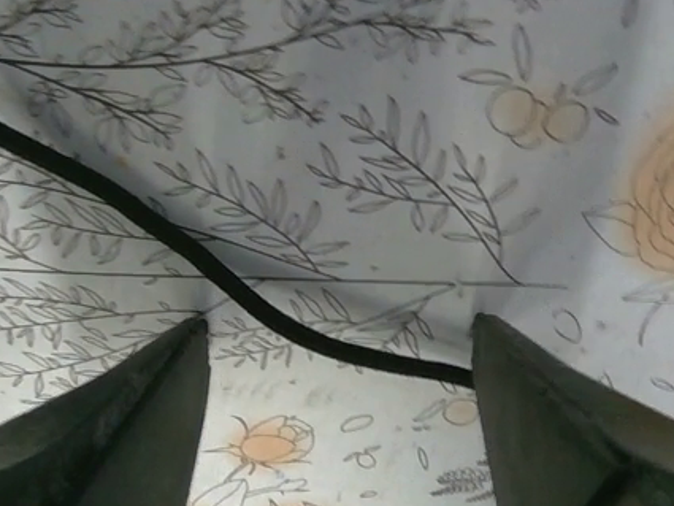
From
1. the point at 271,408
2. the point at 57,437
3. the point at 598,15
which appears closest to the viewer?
the point at 57,437

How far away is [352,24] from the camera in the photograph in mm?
115

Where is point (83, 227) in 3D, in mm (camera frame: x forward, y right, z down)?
(136, -50, -5)

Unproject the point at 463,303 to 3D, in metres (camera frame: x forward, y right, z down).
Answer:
(0.149, 0.027, 0.011)

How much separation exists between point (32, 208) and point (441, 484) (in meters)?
0.122

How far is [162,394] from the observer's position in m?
0.107

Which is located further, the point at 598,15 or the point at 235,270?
the point at 235,270

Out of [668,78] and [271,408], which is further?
[271,408]

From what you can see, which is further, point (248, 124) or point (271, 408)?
point (271, 408)

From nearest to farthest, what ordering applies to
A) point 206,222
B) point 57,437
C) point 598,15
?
1. point 57,437
2. point 598,15
3. point 206,222

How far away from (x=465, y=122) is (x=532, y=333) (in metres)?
0.055

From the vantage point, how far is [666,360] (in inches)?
6.27

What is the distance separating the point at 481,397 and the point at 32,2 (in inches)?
4.24

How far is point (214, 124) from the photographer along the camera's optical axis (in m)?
0.124

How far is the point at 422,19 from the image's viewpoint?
0.377 ft

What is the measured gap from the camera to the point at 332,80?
0.395ft

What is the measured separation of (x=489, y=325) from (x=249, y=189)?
53 millimetres

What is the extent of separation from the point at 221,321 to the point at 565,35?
0.089 meters

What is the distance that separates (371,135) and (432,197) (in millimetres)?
18

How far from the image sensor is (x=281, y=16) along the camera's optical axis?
11.4 centimetres

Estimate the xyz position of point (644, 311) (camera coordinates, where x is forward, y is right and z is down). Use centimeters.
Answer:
(15.1, 6.8, 1.3)

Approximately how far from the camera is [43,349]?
153 millimetres

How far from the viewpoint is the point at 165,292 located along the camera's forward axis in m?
0.145
